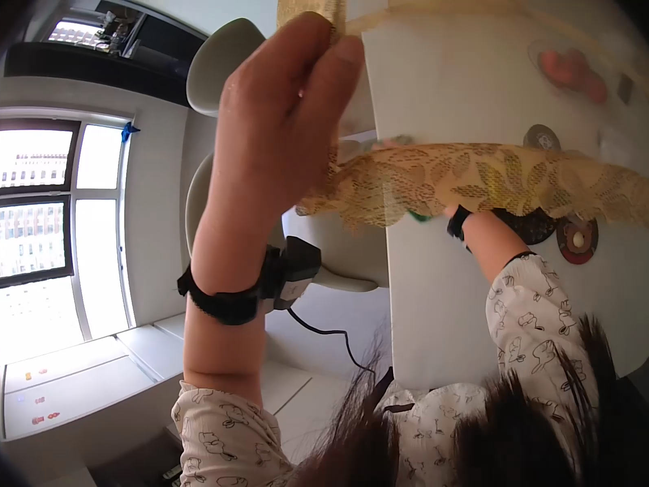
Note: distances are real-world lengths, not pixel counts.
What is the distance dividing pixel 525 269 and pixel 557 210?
15.1 cm

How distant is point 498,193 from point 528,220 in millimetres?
369

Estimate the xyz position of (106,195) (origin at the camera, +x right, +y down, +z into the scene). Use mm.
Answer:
(-1808, -414, 1434)

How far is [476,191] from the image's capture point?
0.361ft

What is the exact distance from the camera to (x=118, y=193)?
1370mm

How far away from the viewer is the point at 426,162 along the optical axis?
0.362 feet

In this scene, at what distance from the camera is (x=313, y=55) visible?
8.5 cm

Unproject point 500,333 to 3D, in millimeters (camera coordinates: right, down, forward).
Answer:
(182, 91, 198)

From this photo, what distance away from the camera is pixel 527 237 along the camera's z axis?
34.1 centimetres

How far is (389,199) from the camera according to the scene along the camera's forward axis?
0.121 m

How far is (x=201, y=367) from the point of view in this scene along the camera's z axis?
0.197 meters

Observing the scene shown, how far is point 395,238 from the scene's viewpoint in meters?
0.453

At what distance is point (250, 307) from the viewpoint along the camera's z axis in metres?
0.175

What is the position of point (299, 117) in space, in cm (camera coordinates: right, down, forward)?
(-1.0, -5.2, 9.3)
